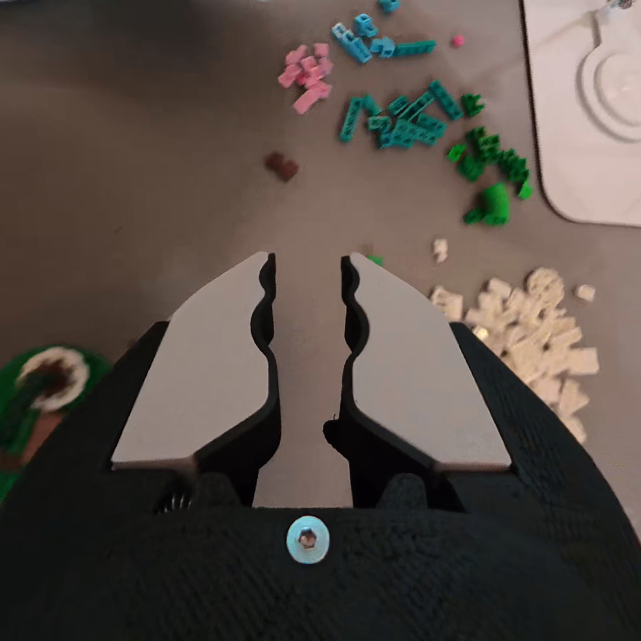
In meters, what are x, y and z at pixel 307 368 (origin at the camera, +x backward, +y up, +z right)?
(-0.230, -0.026, -0.009)

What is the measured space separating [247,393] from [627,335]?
31.9 cm

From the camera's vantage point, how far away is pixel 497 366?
0.085m

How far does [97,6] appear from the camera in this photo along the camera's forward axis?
0.687ft

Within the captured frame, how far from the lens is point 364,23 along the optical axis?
0.241m

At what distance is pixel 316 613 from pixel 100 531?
33 mm

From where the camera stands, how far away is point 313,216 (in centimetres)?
23.6

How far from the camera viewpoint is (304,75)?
0.233 m

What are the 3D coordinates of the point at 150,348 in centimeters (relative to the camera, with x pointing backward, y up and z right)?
(-8.7, -0.6, -4.0)

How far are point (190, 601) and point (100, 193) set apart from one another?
0.732 ft

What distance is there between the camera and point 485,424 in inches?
2.87

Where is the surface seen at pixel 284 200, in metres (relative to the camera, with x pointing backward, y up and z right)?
(-0.232, 0.079, -0.024)

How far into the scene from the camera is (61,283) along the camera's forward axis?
20.1 centimetres

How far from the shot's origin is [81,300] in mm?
203

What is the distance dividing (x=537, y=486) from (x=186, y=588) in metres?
0.054

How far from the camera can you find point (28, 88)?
199mm
